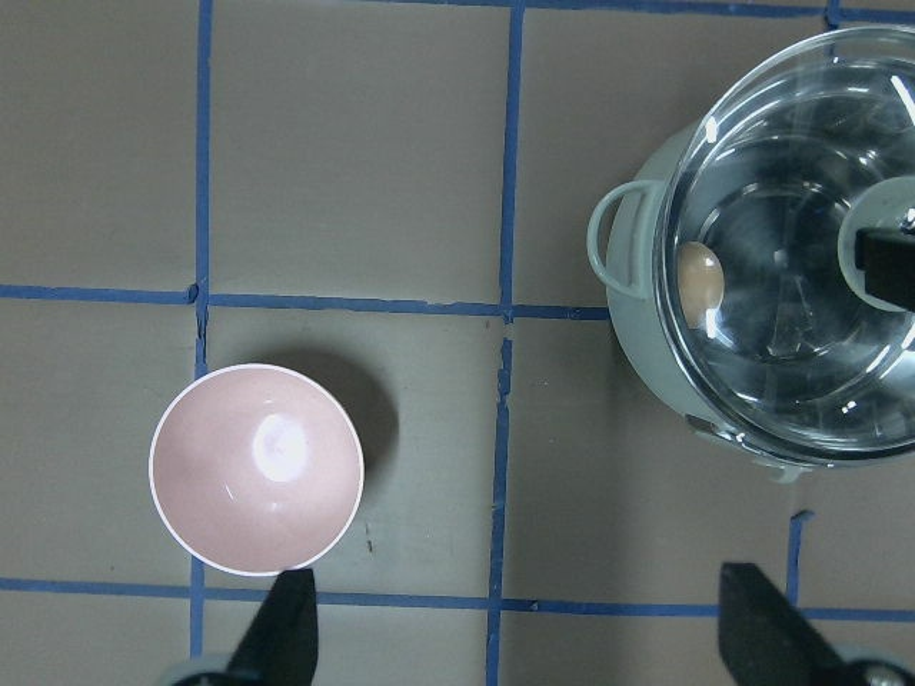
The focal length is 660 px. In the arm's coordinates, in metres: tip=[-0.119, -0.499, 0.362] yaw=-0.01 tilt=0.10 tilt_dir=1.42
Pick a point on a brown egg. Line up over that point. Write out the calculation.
Brown egg: at (701, 277)
Where the gripper would land: (475, 413)
Error right in the picture ≈ 0.151 m
Error up in the picture ≈ 0.097 m
Picture right, in the arm's axes = (cos(yaw), sin(yaw)) = (cos(-0.01), sin(-0.01)) = (1.000, -0.010)
Picture up, in the arm's axes = (-sin(yaw), cos(yaw)) = (0.010, 1.000)
Move = error right × picture right + error up × picture up = 0.151 × (1.000, -0.010) + 0.097 × (0.010, 1.000) = (0.152, 0.095) m
Target = tip + move = (-0.119, -0.499) + (0.152, 0.095) = (0.033, -0.404) m
Distance to move = √(0.152² + 0.095²) = 0.179 m
Lined up already (within 0.02 m)? 0.179 ≥ 0.02, so no
